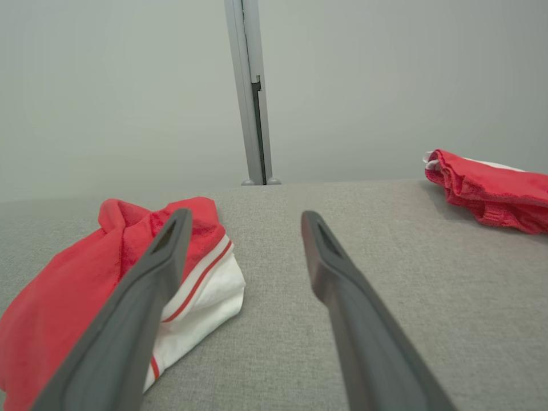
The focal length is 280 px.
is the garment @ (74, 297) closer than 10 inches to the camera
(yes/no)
yes

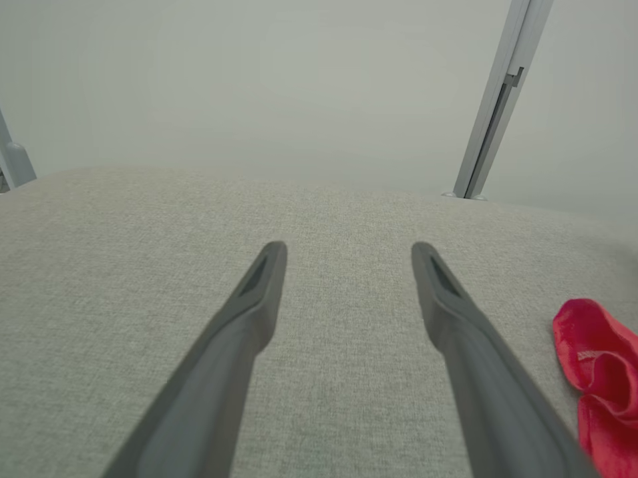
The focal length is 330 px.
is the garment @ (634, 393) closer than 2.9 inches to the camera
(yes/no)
no

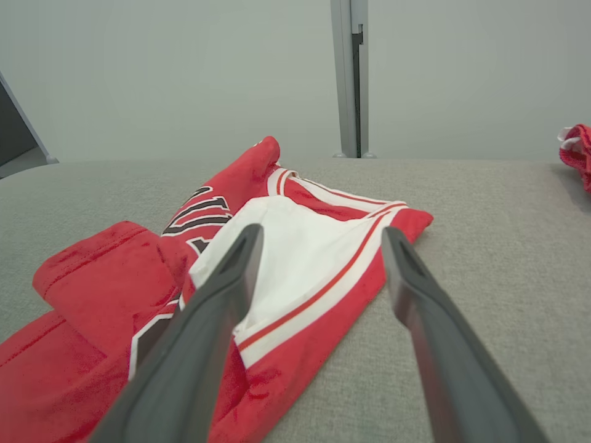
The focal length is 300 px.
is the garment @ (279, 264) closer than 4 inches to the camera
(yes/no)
no

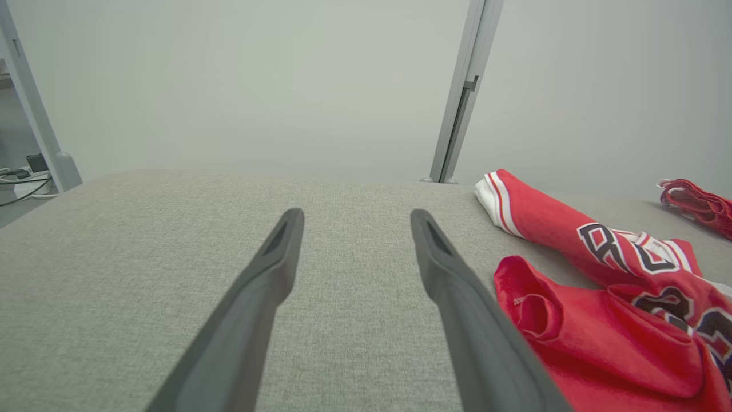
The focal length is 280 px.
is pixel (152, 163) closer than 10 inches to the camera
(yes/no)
no

